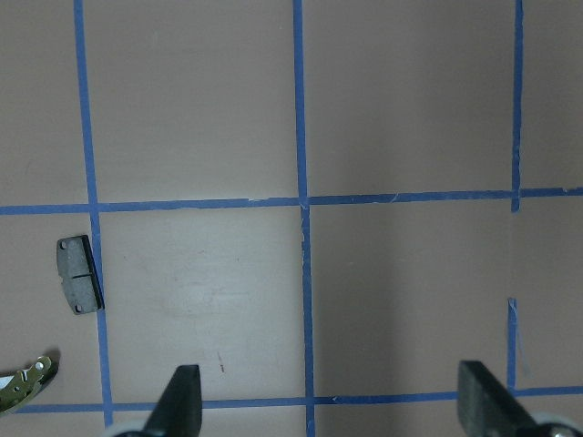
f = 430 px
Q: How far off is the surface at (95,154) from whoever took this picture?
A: Somewhere near 471 mm.
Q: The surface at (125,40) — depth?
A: Around 452 mm.
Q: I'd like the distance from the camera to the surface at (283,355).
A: The surface at (283,355) sits about 511 mm away.
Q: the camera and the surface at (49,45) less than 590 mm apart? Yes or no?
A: yes
